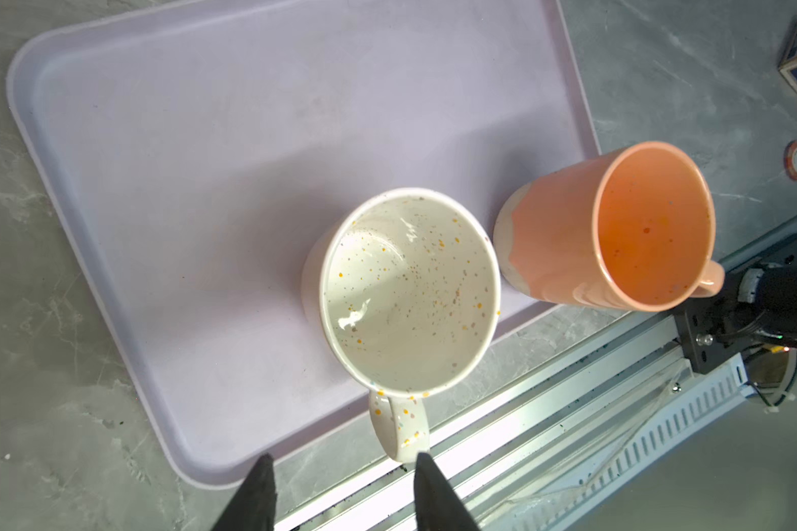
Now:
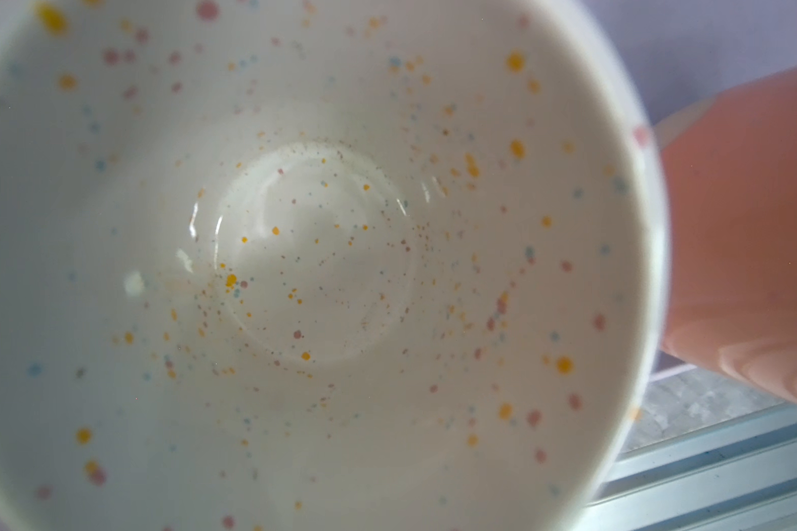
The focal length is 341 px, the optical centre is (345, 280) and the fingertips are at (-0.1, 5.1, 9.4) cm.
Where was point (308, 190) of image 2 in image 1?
[355, 253]
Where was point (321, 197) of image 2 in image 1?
[362, 256]
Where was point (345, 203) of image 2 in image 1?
[374, 258]
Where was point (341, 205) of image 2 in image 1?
[372, 259]
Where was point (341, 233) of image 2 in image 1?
[373, 273]
